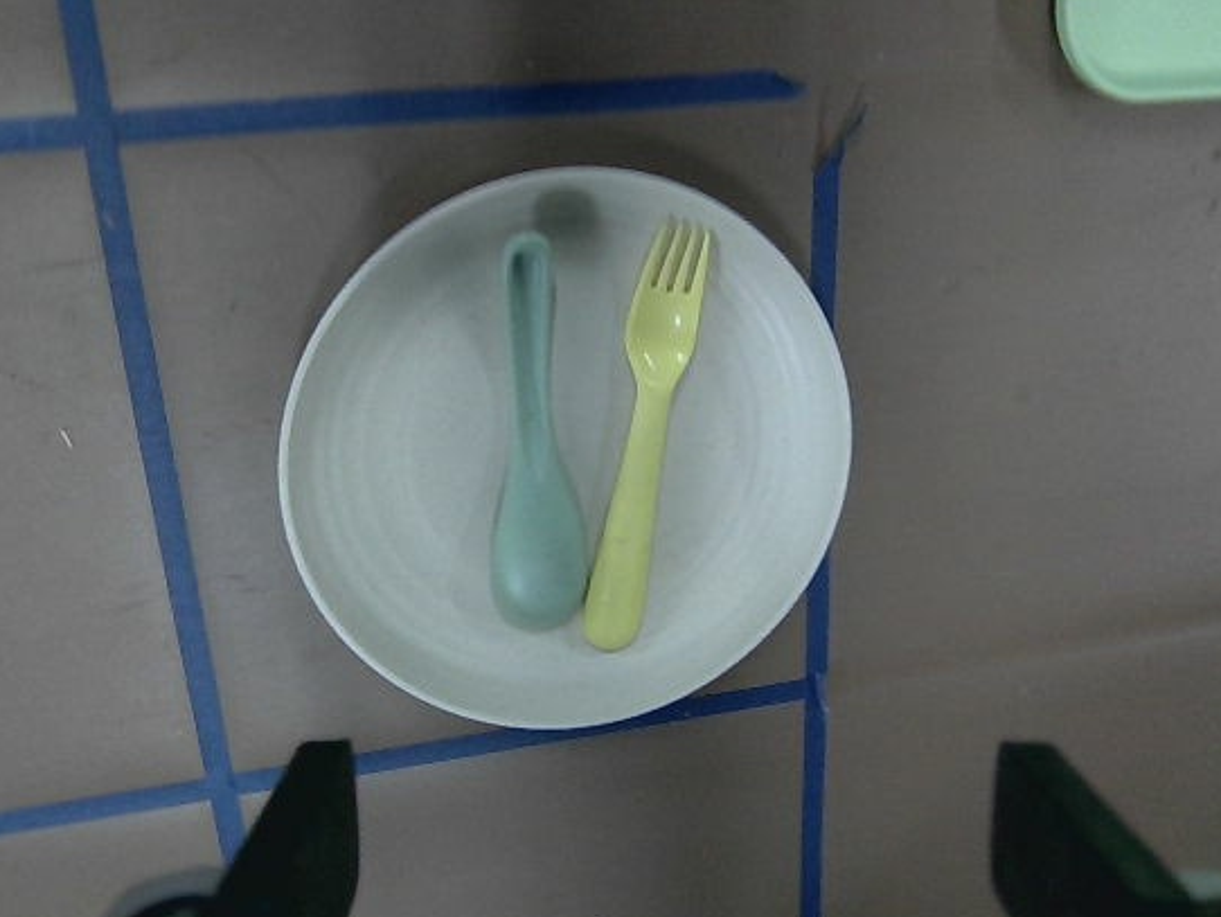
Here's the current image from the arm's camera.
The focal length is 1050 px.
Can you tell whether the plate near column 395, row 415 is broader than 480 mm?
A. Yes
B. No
B
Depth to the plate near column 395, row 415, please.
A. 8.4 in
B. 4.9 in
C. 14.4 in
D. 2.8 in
C
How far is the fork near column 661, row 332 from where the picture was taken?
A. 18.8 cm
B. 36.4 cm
B
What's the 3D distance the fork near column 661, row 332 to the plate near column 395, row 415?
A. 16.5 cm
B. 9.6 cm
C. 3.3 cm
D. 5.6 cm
B
